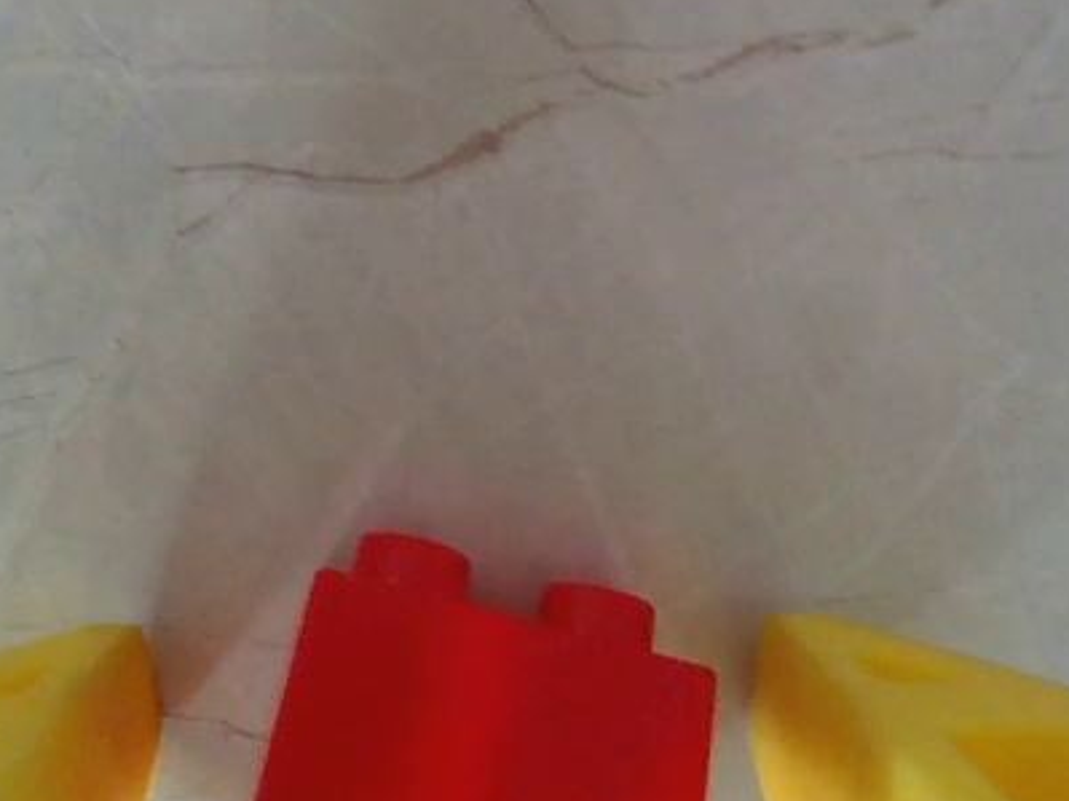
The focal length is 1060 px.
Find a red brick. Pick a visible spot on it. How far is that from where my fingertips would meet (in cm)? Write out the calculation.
Where the fingertips would meet: pixel (446, 671), depth: about 9.3 cm
Red brick: pixel (483, 756), depth: about 7.6 cm
Ahead = object depth - fingertip depth = 7.6 - 9.3 = -1.7 cm
Right of the fingertips: about 0.2 cm
Down from the fingertips: about 0.0 cm
Distance = sqrt(ahead^2 + right^2 + down^2) = sqrt((-1.7)^2 + 0.2^2 + 0.0^2) = 1.7 cm
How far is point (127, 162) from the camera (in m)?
0.082
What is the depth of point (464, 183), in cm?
8.2
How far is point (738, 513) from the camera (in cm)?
8.9
